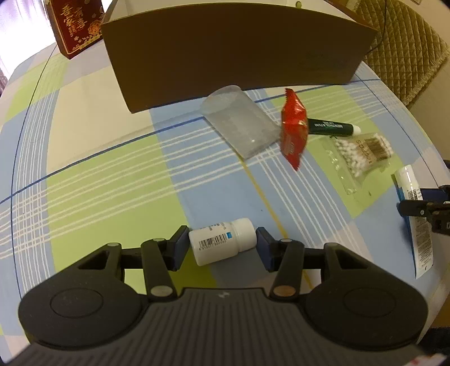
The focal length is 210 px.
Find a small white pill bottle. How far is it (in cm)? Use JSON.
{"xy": [222, 240], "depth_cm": 13.8}
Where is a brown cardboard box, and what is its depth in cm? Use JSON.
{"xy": [233, 47], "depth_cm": 17.5}
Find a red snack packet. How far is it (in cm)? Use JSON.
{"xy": [294, 129], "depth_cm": 17.2}
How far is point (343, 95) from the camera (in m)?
0.26
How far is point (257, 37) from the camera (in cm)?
17.0
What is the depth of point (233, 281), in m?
0.15
